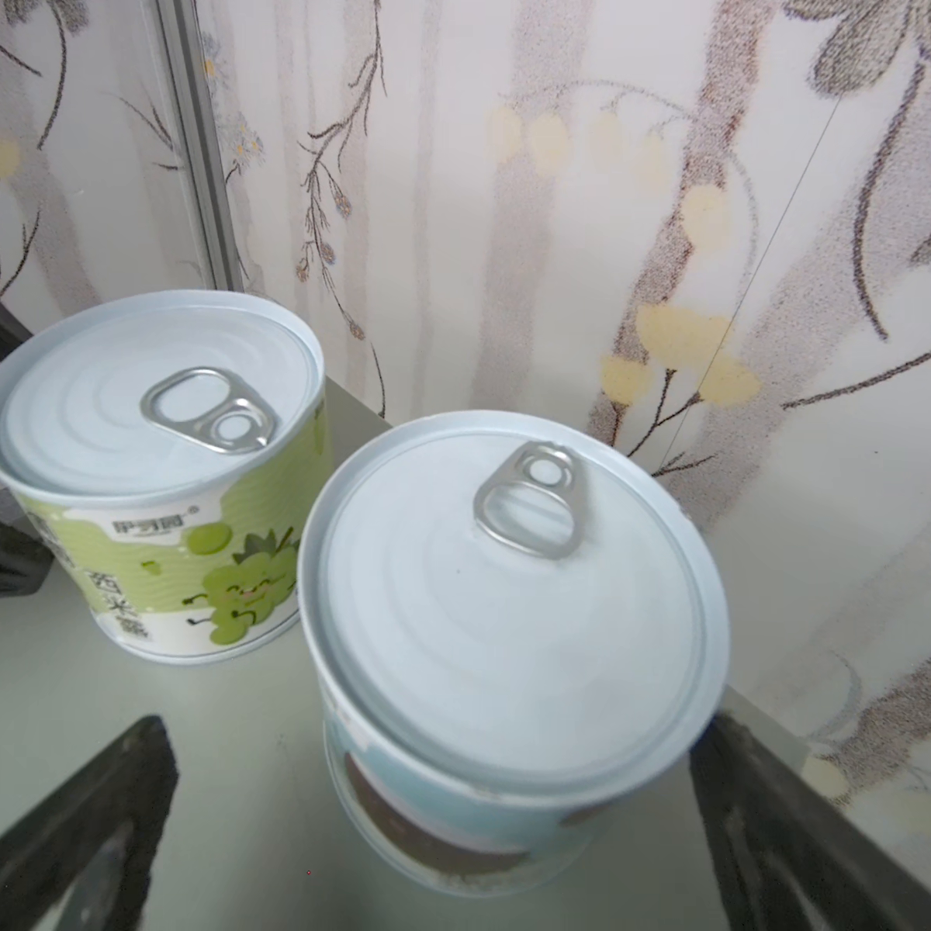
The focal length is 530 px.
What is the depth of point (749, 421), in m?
0.350
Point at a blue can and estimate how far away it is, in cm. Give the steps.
Position in the image: (506, 645)
Edges: (318, 682), (725, 607)
Size in the image = sqrt((725 - 318)**2 + (682 - 607)**2) = 414 px
True size ~ 7.0 cm
Distance from the camera = focal length * true size / size in the image = 530 * 7.0 / 414 = 9.0 cm
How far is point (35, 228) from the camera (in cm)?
56.1
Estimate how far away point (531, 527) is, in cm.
10.3
